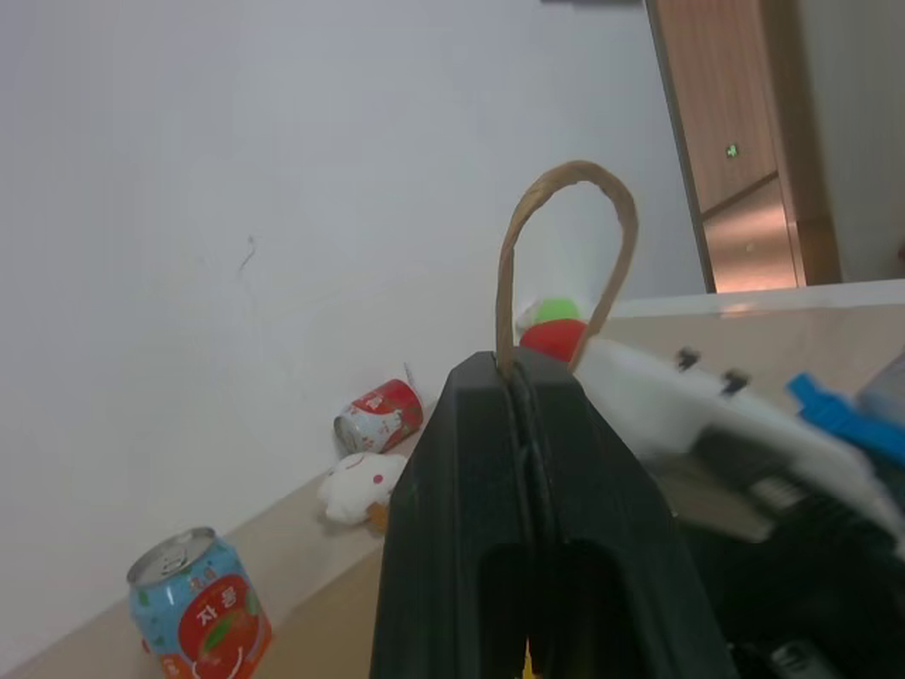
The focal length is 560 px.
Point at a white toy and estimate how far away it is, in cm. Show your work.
Location: (359, 484)
Endpoints: (342, 522), (372, 453)
Apparent size = sqrt((372 - 342)^2 + (522 - 453)^2) = 75 px
Real size ≈ 6.9 cm
Distance = focal length * real size / apparent size = 560 * 6.9 / 75 = 51.5 cm
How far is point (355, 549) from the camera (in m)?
0.450
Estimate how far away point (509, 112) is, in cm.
84.5
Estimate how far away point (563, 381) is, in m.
0.077
